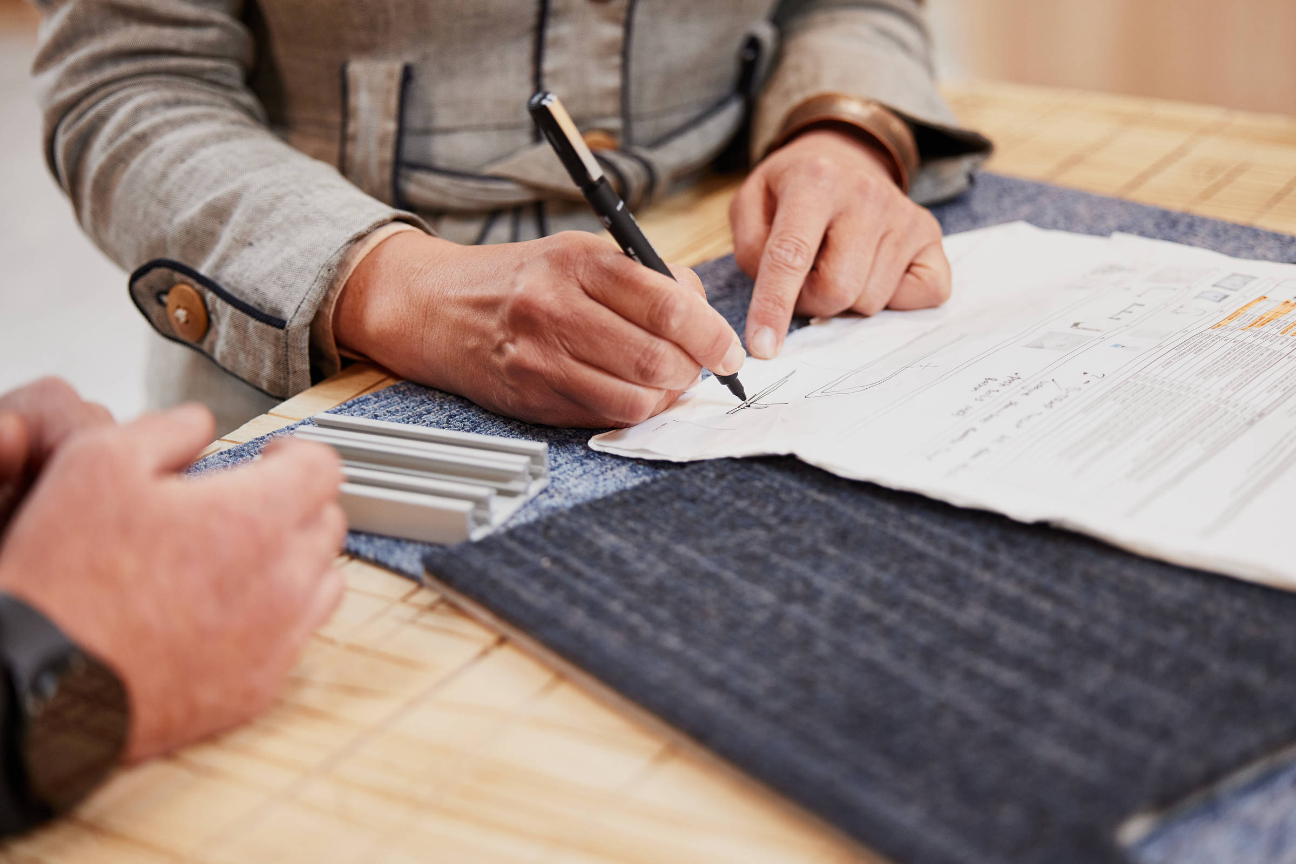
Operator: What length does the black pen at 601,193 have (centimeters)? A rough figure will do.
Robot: about 13 centimetres
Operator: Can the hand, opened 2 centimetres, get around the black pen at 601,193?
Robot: yep
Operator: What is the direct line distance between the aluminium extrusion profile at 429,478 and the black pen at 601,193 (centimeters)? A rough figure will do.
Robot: about 13 centimetres
